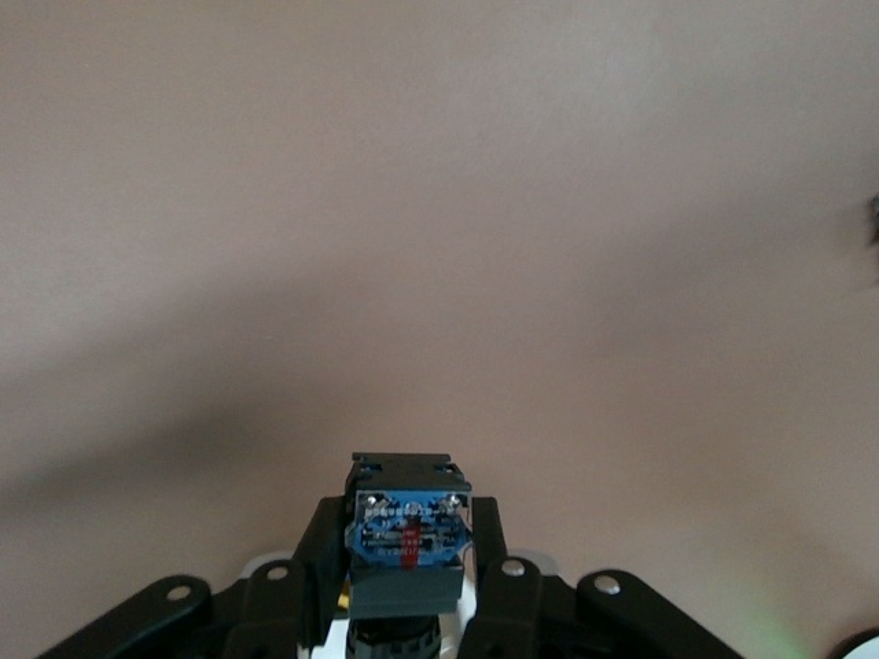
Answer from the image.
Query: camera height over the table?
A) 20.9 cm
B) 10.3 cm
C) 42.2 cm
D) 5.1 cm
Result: C)
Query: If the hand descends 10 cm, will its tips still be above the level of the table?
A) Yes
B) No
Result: A)
